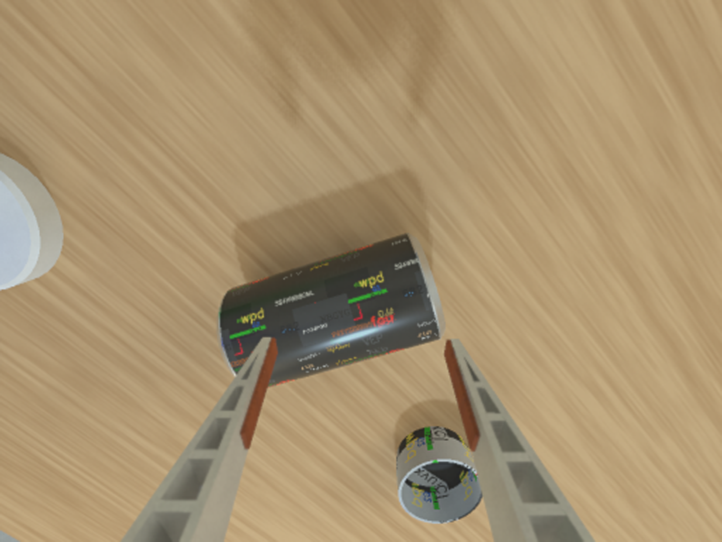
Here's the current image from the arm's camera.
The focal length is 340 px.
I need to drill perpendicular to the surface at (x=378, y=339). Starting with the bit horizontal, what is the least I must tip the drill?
roughly 72°
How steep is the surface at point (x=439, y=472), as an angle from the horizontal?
roughly 0°
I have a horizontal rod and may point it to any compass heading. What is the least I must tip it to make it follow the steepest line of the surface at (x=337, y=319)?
roughly 14°
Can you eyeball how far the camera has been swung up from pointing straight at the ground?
roughly 18°
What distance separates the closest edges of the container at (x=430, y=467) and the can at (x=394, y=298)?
roughly 9.8 cm
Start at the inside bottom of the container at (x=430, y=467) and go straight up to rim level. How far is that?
roughly 2.9 cm
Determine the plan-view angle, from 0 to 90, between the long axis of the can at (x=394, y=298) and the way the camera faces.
roughly 72°
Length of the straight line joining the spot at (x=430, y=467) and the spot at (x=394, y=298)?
roughly 19.1 cm
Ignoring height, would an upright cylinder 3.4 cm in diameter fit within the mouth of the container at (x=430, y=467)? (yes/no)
yes
